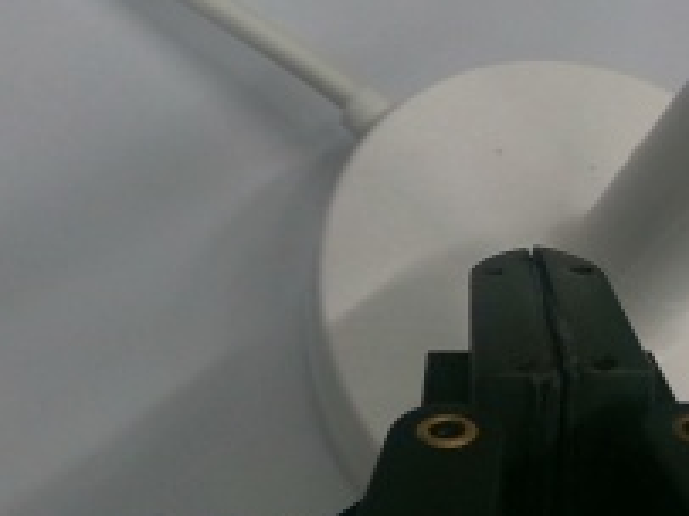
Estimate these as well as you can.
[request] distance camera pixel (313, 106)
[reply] ~170 mm
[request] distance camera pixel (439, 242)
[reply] ~122 mm
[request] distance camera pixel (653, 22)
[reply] ~197 mm
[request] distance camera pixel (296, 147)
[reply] ~165 mm
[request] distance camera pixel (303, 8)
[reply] ~184 mm
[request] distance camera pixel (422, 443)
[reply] ~68 mm
